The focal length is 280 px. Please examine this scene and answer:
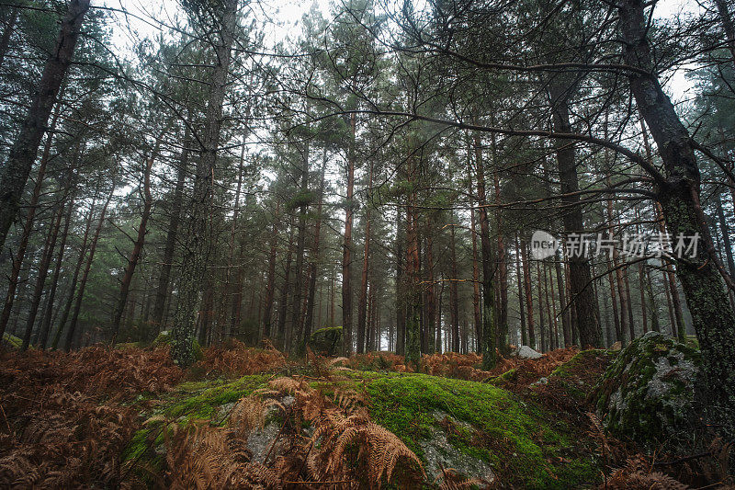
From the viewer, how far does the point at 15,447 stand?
1.97 m

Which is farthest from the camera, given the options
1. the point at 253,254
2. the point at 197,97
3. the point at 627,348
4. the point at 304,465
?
the point at 253,254

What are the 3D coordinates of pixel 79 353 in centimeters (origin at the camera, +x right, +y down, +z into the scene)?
(-558, 210, 541)

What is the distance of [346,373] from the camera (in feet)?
10.2

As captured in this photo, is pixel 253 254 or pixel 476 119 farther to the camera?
pixel 253 254

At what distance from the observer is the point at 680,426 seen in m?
2.47

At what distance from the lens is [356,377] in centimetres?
295

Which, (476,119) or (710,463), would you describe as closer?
(710,463)

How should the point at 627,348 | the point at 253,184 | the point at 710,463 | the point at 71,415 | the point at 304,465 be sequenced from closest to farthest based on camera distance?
the point at 304,465, the point at 710,463, the point at 71,415, the point at 627,348, the point at 253,184

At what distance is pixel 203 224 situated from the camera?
6480 millimetres

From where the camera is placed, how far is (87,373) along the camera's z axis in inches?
152

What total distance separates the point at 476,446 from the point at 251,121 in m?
7.99

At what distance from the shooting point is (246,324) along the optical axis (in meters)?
16.1

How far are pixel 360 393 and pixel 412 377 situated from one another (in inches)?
44.3

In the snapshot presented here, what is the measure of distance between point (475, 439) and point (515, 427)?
0.68m

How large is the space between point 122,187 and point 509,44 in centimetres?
1926

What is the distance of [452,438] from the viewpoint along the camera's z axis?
2.24 meters

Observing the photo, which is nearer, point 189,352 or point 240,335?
point 189,352

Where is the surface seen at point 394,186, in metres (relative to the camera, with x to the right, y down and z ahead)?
(0.91, -1.98, 9.38)

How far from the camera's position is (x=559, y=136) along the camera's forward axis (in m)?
2.33

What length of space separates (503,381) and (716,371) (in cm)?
267

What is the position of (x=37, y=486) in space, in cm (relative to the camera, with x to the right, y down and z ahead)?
(-175, 128, 148)

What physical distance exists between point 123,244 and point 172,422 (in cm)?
3145
